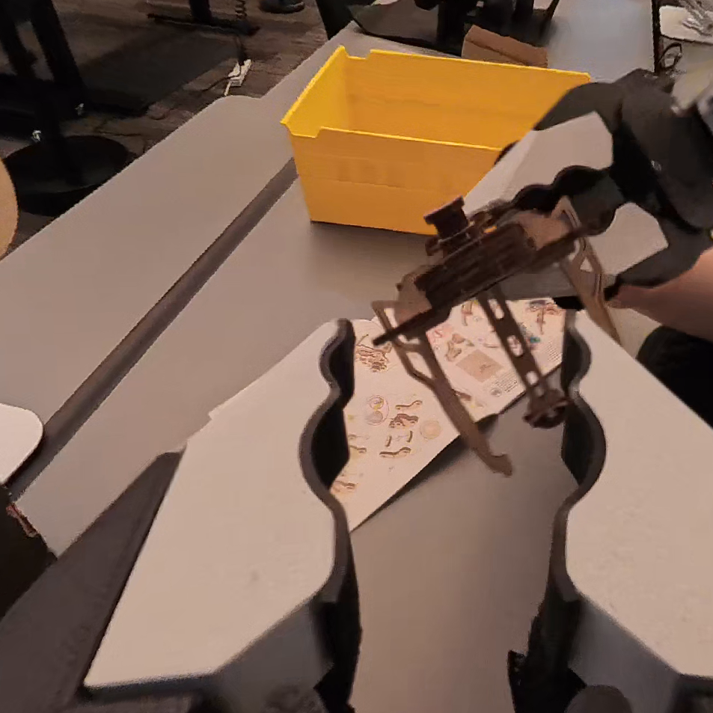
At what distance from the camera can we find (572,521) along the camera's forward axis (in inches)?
2.98

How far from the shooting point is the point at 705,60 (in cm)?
104.7

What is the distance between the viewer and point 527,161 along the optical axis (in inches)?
8.95

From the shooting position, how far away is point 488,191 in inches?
8.67

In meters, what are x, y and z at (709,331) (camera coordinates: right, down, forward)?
(0.258, -0.019, 0.397)

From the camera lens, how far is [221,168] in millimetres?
709

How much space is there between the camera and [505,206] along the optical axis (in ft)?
0.716

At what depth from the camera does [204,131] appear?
2.562 feet

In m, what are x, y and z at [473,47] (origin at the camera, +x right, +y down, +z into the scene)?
(0.179, -0.446, 0.868)

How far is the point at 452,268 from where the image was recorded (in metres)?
0.165

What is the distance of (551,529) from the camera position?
0.366m
